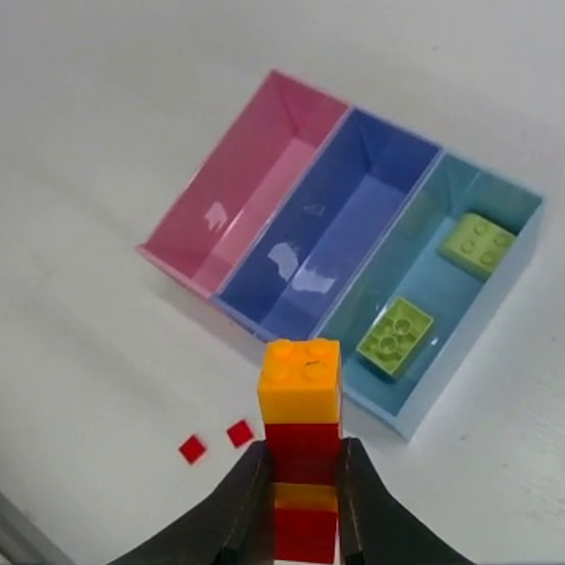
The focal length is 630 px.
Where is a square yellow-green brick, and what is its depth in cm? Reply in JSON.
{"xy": [478, 243], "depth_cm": 43.0}
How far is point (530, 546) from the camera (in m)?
0.40
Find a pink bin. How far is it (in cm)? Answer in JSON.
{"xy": [270, 146], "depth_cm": 49.4}
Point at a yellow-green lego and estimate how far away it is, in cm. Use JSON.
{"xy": [389, 345], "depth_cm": 43.4}
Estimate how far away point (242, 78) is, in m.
0.55
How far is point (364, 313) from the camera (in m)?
0.43
